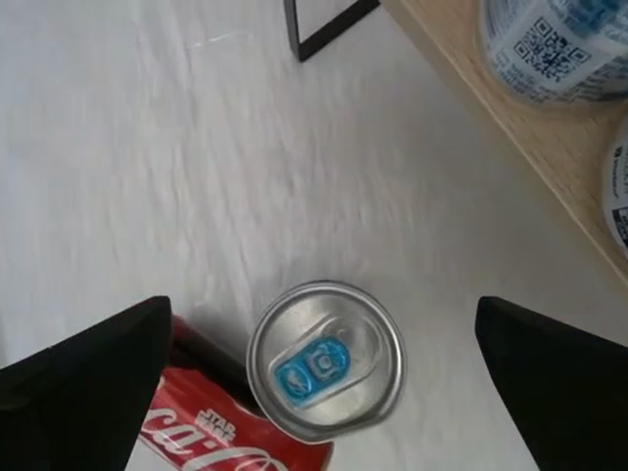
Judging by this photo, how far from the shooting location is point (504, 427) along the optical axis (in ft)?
0.875

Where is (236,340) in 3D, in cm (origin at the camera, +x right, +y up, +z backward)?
(-5.1, -6.8, -27.1)

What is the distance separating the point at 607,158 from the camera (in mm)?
121

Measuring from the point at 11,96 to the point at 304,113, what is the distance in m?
0.210

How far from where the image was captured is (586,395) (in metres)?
0.075

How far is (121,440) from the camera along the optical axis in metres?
0.079

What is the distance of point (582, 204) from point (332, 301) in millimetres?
78

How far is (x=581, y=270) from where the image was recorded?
0.273m

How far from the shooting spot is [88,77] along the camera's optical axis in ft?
0.932

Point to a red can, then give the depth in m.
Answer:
(209, 425), 0.203 m

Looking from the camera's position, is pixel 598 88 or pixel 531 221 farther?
pixel 531 221

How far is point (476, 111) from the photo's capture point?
0.449 feet

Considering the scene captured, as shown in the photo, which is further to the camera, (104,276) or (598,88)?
(104,276)

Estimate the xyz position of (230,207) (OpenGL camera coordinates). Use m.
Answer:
(-0.056, 0.019, -0.277)

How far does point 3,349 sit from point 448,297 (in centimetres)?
30.0

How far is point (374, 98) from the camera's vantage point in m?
0.281

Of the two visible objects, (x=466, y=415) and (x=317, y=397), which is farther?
(x=466, y=415)

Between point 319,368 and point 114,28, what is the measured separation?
279 millimetres
